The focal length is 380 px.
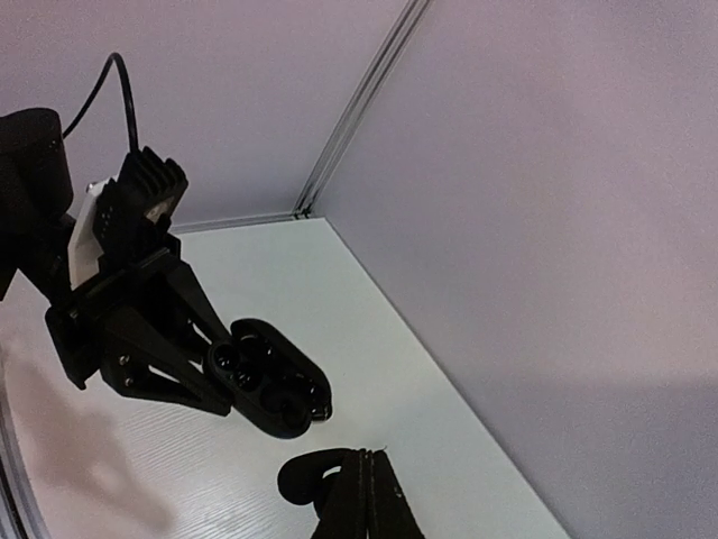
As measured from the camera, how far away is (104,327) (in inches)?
6.18

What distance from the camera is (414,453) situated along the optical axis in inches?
22.34

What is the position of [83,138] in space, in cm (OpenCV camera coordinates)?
(-41.5, -19.4, 44.7)

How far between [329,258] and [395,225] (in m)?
0.156

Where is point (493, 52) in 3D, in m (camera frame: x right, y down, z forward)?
(0.222, -0.362, 0.546)

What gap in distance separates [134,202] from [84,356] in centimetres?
10.3

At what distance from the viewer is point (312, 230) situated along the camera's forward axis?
2.765 ft

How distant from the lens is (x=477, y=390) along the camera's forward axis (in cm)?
69.1

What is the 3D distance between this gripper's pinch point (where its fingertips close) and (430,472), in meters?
0.547

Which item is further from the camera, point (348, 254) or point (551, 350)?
point (348, 254)

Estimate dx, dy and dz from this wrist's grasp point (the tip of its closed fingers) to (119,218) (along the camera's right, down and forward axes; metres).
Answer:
(-0.101, -0.073, 0.043)

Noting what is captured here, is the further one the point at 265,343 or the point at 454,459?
the point at 454,459

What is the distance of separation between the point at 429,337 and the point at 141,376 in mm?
625

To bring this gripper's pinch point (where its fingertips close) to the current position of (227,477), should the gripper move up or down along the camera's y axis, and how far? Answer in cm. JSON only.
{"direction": "down", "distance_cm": 20.8}

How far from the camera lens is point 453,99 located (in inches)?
24.26

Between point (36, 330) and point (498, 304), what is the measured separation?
2.384ft

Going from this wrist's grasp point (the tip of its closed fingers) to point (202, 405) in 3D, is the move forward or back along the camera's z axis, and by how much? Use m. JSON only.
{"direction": "forward", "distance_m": 0.089}

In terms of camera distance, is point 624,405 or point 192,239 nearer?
point 624,405

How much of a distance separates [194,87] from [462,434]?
0.745 metres

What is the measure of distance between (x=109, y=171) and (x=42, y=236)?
0.419 meters

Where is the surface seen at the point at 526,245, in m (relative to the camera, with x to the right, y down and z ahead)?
(0.269, -0.037, 0.582)

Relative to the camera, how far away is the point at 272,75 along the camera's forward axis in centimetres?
58.4

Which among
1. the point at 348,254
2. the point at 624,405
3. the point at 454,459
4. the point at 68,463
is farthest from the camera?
the point at 348,254

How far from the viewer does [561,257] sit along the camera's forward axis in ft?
1.788

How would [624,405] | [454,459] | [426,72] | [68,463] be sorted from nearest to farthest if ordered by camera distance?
[68,463]
[624,405]
[454,459]
[426,72]

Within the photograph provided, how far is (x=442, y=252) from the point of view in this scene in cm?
69.6

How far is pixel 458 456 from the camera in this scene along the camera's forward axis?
59.9 cm
